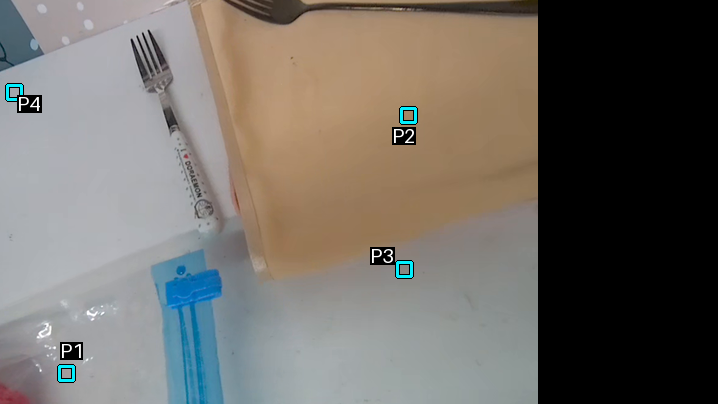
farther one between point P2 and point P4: Point P4.
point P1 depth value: 0.237 m.
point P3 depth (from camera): 0.243 m.
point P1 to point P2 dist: 0.262 m.
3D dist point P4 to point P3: 0.351 m.
